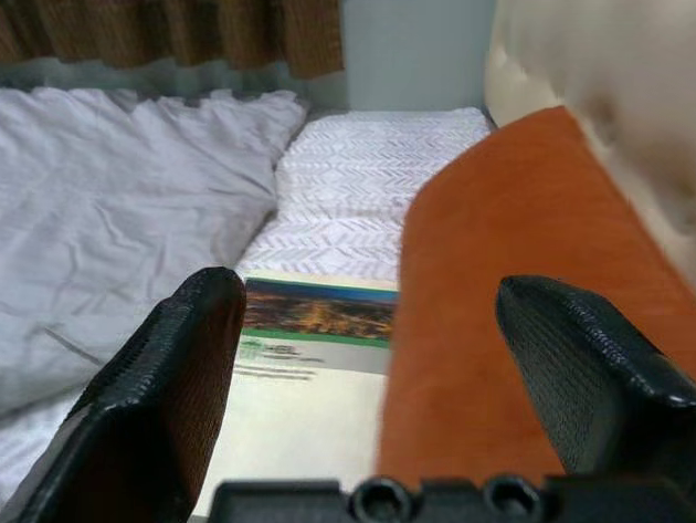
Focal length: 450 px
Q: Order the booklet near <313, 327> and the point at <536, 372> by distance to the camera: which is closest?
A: point at <536, 372>
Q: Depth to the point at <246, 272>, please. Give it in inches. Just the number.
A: 22.1
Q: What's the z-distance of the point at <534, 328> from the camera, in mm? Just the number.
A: 87
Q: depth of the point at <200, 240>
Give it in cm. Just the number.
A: 57.6
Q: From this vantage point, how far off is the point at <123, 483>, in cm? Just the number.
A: 6.0
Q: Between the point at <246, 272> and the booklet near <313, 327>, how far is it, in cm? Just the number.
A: 13.8
